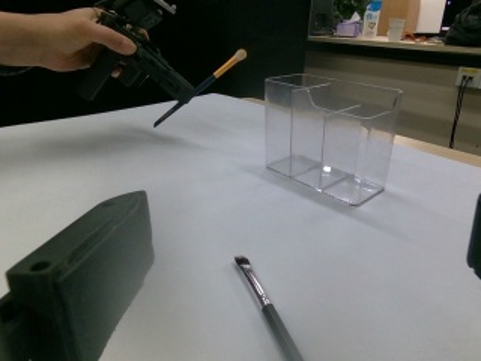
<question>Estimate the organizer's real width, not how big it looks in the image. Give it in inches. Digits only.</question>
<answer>5</answer>
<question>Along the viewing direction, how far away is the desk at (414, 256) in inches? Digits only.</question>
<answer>10</answer>
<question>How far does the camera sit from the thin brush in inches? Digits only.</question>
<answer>8</answer>
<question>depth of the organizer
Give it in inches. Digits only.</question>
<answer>12</answer>
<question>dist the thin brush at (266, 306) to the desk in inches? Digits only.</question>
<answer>5</answer>
